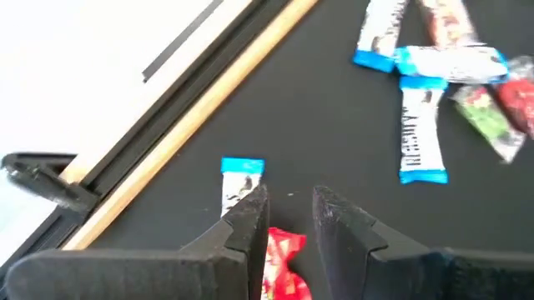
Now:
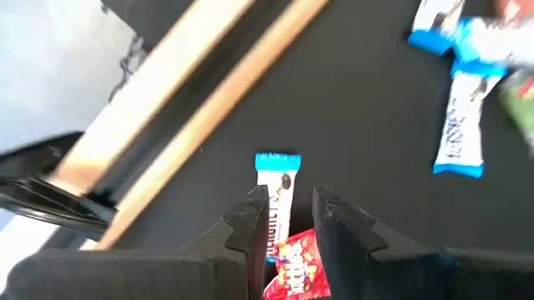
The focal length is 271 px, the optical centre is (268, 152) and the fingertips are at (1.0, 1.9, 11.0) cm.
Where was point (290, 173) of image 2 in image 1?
[253, 176]
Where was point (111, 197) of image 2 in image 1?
[98, 189]
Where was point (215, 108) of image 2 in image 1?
[191, 121]
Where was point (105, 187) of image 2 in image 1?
[94, 179]
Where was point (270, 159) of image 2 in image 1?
[235, 162]
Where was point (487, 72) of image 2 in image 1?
[431, 84]
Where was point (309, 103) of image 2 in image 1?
[273, 115]
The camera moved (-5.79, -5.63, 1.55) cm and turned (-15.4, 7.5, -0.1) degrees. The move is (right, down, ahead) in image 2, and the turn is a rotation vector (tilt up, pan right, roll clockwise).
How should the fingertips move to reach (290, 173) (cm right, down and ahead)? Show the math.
In image 1: (253, 176)
Lens distortion: small
Corrected for the turn = (253, 176) rotated by (15.4, -7.5, 0.1) degrees = (216, 102)
Shift in x = 216 - 290 = -74 px
Pixels from centre = 216 - 268 = -52 px
Depth = (focal length * move right - pixels from centre * move ahead) / shift = (271 * (-5.79) - (-52) * 1.55) / (-74) = (-1569.09 - (-80.6)) / (-74) = -1488.49 / (-74) = 20.1 cm
Right of the camera = (x - centre x) * depth / focal length = (290 - 268) * 20.1 / 271 = 1.6 cm
Down from the camera = (y - centre y) * depth / focal length = (173 - 152) * 20.1 / 271 = 1.6 cm
Offset = (right, down, depth) - fingertips = (1.6, 1.6, 20.1) - (1.0, 1.9, 11.0) = (0.6, -0.3, 9.1) cm
Between the fingers? no
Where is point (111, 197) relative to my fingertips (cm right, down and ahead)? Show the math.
In image 1: (98, 189)
Lens distortion: small
Corrected for the turn = (98, 189) rotated by (15.4, -7.5, 0.1) degrees = (44, 115)
Shift in y = 115 - 197 = -82 px
Pixels from centre = 115 - 152 = -37 px
Depth = (focal length * move down - pixels from centre * move ahead) / shift = (271 * (-5.63) - (-37) * 1.55) / (-82) = (-1525.73 - (-57.35)) / (-82) = -1468.38 / (-82) = 17.9 cm
Right of the camera = (x - centre x) * depth / focal length = (111 - 268) * 17.9 / 271 = -10.4 cm
Down from the camera = (y - centre y) * depth / focal length = (197 - 152) * 17.9 / 271 = 3.0 cm
Offset = (right, down, depth) - fingertips = (-10.4, 3.0, 17.9) - (1.0, 1.9, 11.0) = (-11.4, 1.1, 6.9) cm
Between the fingers? no
